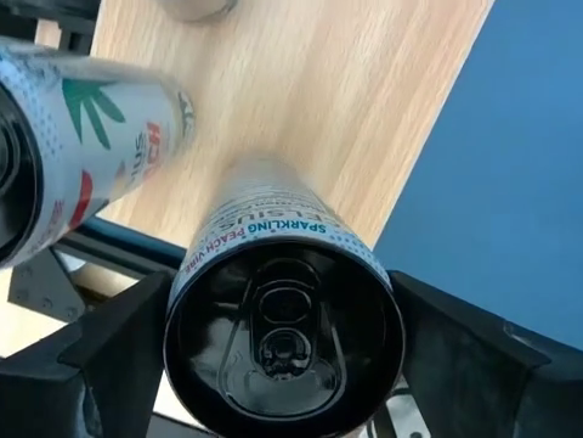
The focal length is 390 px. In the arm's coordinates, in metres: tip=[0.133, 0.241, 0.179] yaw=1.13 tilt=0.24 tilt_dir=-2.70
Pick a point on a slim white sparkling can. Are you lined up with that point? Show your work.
Slim white sparkling can: at (286, 329)
Spot straight below the gripper: (277, 292)
Gap right in the picture ≈ 0.004 m
Gap up in the picture ≈ -0.001 m
Picture right, in the arm's axes = (cos(yaw), sin(yaw)) = (cos(1.13), sin(1.13)) = (0.427, 0.904)
Picture up, in the arm's axes = (-sin(yaw), cos(yaw)) = (-0.904, 0.427)
Move = gap right × picture right + gap up × picture up = 0.004 × (0.427, 0.904) + (-0.001) × (-0.904, 0.427) = (0.003, 0.003) m
Target = tip + move = (0.133, 0.241) + (0.003, 0.003) = (0.136, 0.244) m
Length of the move = √(0.003² + 0.003²) = 0.004 m
Lined up (within 0.02 m)? 0.004 < 0.02, so yes
